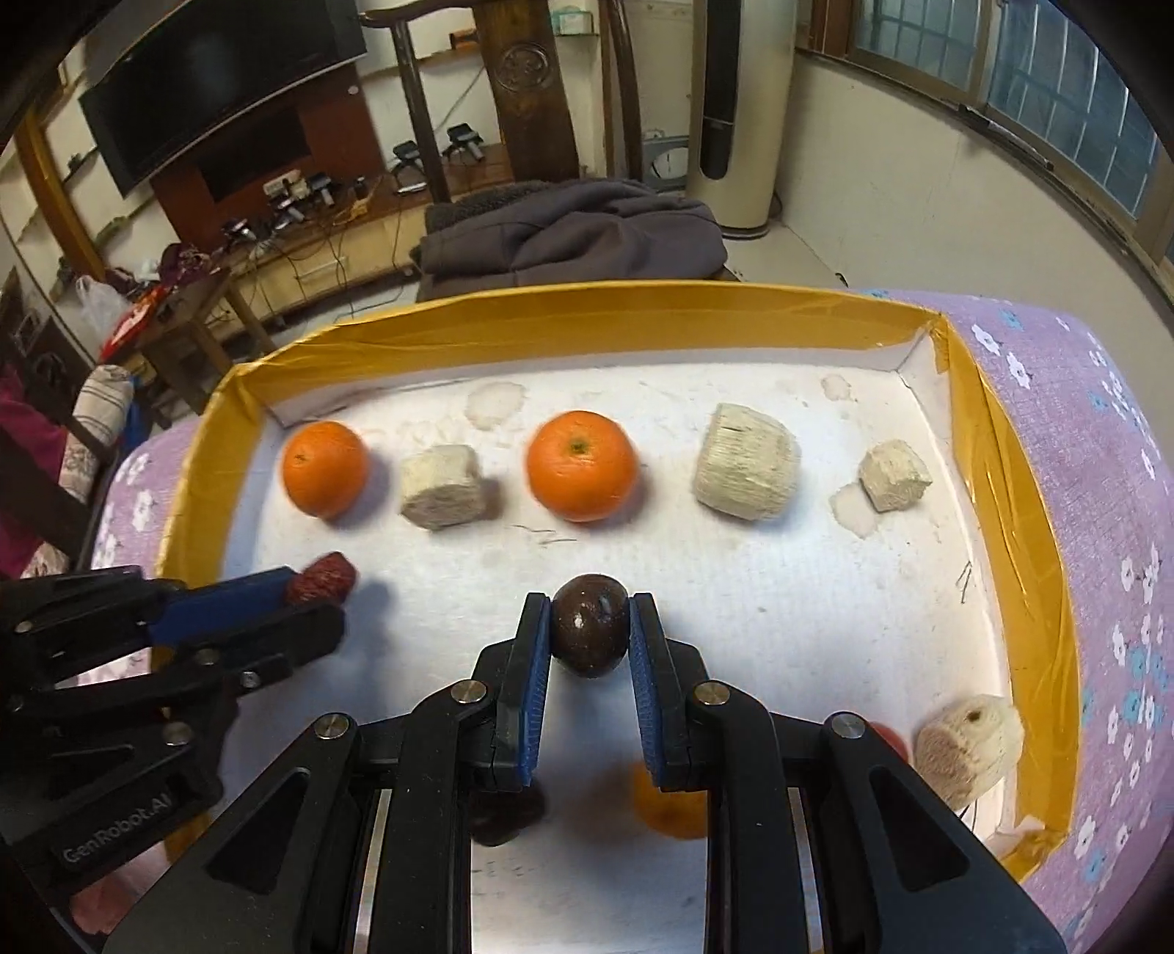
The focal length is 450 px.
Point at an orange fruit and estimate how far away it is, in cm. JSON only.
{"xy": [580, 461], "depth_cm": 13.0}
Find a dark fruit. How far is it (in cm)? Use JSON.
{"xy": [499, 816], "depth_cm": 9.5}
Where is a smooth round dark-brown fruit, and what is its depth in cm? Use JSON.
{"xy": [588, 614], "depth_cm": 11.0}
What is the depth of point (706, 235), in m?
0.62
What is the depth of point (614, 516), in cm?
15.1
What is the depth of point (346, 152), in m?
1.20
